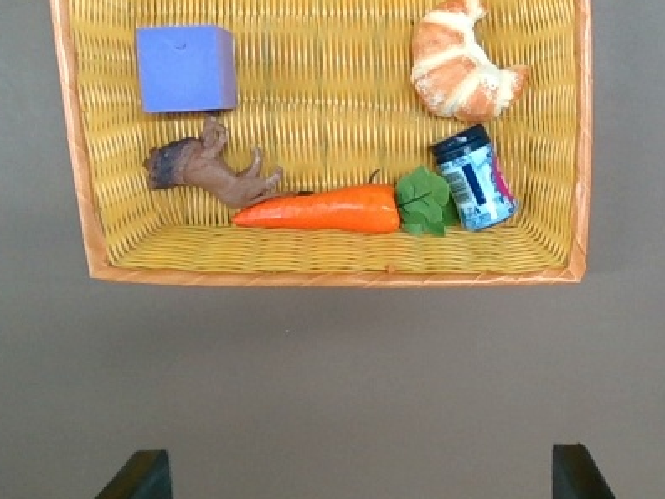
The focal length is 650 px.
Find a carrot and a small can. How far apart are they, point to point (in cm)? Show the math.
Carrot: at (364, 208), depth ≈ 52.9 cm
Small can: at (464, 158), depth ≈ 51.1 cm
Offset across the image ≈ 8.9 cm
Depth offset = 52.9 - 51.1 = 1.8 cm
Distance = √(offset across the image² + depth offset²) = √(8.9² + 1.8²) = 9.1 cm
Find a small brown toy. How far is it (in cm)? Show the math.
Position in the image: (190, 159)
Edge pixels: (210, 192), (226, 127)
Size in the image = √((226 - 210)² + (192 - 127)²) = 67 px
True size ≈ 5.6 cm
Distance from the camera = focal length × true size / size in the image = 650 × 5.6 / 67 = 54.3 cm
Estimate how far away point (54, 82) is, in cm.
54.7
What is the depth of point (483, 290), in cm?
57.6
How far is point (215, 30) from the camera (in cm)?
48.1
